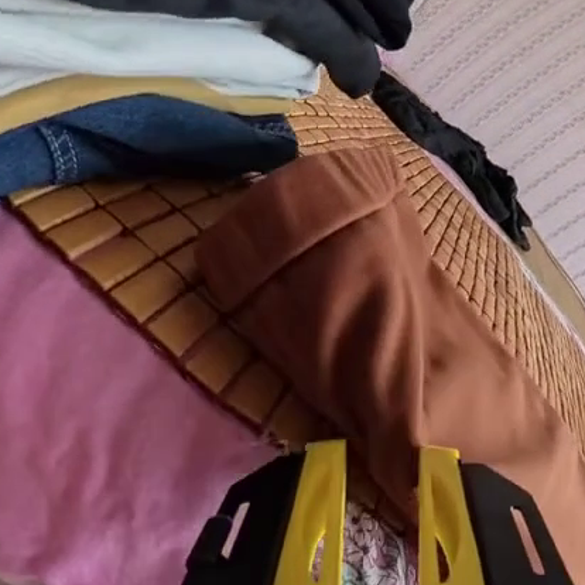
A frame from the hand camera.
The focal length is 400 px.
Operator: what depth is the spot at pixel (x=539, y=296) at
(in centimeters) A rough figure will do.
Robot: 106 centimeters
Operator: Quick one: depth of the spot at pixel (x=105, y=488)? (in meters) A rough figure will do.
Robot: 0.16 meters
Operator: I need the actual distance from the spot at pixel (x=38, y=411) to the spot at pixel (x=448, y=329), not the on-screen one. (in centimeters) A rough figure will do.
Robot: 34 centimeters
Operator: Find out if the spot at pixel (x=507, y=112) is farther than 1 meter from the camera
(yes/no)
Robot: yes
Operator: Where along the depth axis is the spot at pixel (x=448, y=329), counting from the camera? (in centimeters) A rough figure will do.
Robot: 37 centimeters
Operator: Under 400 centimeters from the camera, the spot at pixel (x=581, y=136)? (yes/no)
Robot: yes
